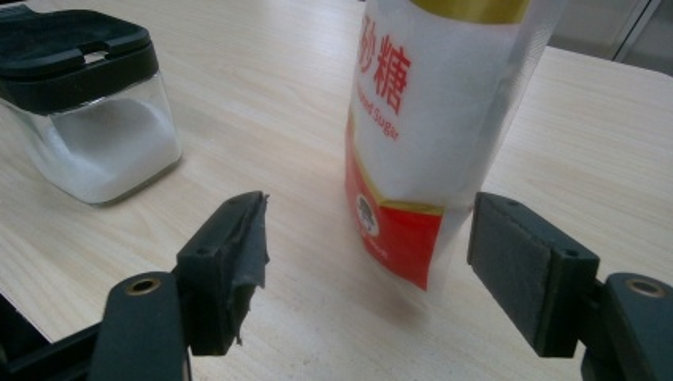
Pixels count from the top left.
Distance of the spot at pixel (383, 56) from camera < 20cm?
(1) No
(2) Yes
2

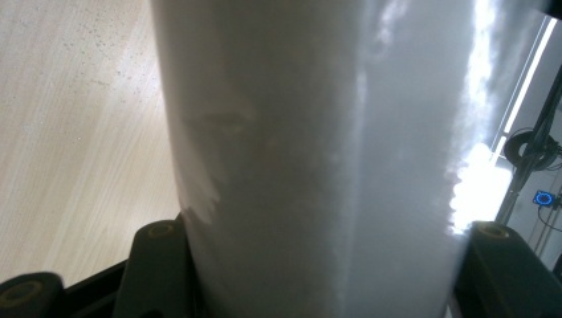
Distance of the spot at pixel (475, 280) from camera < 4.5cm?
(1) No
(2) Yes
1

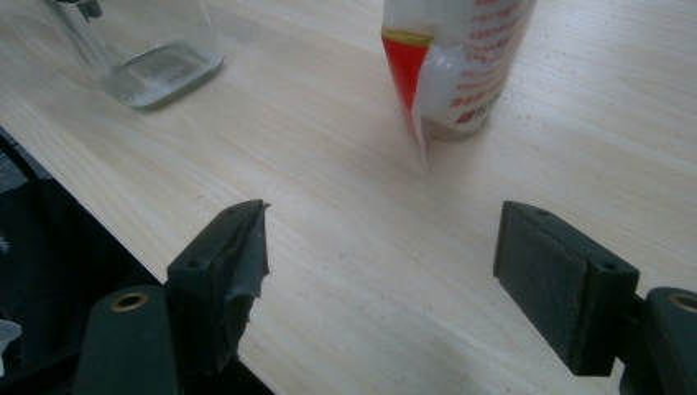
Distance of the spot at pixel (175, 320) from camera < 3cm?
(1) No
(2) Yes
1

